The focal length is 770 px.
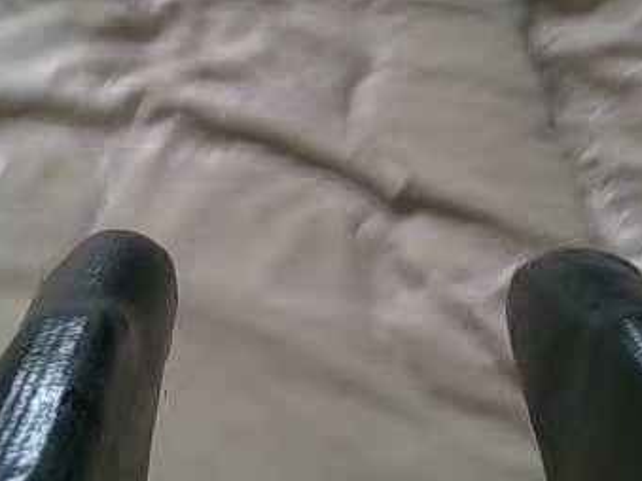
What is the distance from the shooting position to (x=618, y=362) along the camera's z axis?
0.248 ft

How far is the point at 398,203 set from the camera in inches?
16.51

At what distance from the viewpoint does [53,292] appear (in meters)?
0.082

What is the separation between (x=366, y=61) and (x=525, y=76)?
109mm

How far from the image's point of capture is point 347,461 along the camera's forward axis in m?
0.312

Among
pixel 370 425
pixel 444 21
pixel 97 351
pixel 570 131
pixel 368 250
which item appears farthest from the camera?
pixel 444 21

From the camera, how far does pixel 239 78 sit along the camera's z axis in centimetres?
46.1

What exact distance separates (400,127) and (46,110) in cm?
20.5

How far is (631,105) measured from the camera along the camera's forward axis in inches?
16.19

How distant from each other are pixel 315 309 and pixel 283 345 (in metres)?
0.026

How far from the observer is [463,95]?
1.636 ft

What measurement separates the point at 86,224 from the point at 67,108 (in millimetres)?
83

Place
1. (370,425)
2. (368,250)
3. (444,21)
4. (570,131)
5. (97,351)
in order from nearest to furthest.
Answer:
(97,351) → (370,425) → (368,250) → (570,131) → (444,21)

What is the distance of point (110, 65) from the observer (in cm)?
44.4

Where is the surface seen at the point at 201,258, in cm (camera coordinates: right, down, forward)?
(-5.9, 0.9, 36.9)

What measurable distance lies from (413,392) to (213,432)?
90 mm

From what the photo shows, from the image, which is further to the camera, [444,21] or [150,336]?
[444,21]

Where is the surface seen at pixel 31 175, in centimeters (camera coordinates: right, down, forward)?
(-14.8, -3.3, 38.1)

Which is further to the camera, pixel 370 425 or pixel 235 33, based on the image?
pixel 235 33

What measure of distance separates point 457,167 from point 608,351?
1.240ft

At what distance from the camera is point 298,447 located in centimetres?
31.2

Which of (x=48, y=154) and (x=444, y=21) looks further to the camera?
(x=444, y=21)

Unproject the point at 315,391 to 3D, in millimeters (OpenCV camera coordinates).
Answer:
(-3, 65, 331)
